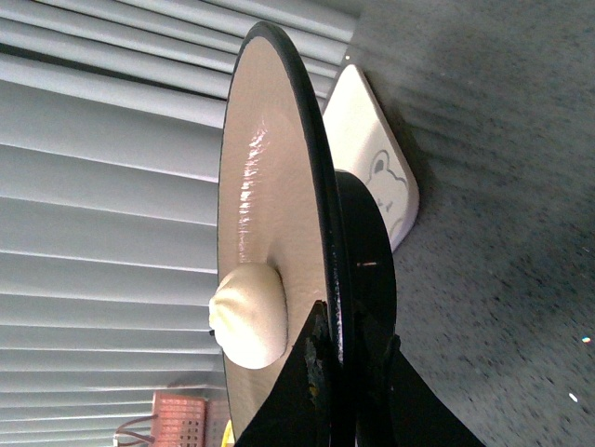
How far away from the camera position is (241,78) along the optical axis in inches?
7.45

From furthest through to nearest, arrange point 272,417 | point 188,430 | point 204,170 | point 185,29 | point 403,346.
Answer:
point 188,430 > point 204,170 > point 185,29 > point 403,346 > point 272,417

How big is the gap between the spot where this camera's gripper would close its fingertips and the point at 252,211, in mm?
144

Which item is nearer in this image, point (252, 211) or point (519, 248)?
point (519, 248)

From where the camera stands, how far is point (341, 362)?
0.075 m

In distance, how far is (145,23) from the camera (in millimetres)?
449

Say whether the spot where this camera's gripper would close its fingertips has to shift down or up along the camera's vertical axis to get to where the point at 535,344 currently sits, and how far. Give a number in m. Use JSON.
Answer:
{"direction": "down", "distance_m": 0.036}

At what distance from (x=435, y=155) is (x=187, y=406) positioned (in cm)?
127.0

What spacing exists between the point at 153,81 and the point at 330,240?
52.2 cm

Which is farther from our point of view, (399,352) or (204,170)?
(204,170)

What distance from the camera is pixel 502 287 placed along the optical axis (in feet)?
0.684

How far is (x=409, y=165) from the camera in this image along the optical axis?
0.321 m

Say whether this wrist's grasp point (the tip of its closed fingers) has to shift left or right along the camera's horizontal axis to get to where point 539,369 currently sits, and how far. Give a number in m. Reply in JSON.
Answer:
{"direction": "right", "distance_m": 0.111}

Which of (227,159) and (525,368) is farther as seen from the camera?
(227,159)

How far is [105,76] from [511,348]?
1.782 ft

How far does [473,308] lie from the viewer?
227 millimetres

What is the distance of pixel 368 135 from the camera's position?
15.25 inches

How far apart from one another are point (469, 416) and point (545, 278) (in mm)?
95

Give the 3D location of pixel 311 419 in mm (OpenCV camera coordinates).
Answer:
(2, 31, 61)

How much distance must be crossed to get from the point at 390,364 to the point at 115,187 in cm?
66.9

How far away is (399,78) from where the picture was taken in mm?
363

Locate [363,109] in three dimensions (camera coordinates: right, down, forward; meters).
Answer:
(0.072, -0.130, 0.404)

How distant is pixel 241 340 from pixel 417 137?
229mm

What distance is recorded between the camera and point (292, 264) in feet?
0.615

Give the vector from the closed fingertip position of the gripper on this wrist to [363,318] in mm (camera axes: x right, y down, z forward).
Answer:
(7, -1, -15)

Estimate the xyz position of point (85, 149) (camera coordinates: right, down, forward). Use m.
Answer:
(-0.318, -0.118, 0.552)

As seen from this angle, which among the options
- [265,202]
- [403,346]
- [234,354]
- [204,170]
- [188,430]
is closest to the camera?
[234,354]
